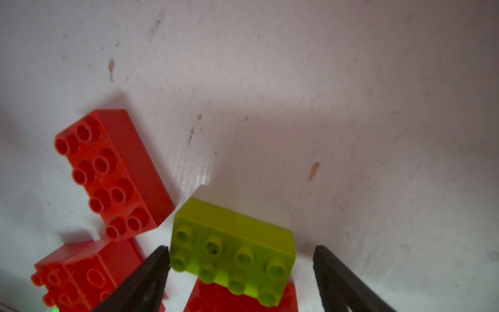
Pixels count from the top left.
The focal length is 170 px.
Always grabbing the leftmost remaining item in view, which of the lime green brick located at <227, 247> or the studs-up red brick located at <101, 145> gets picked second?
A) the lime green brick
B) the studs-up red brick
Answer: A
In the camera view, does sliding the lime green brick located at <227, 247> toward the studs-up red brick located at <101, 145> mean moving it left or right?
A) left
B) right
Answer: A
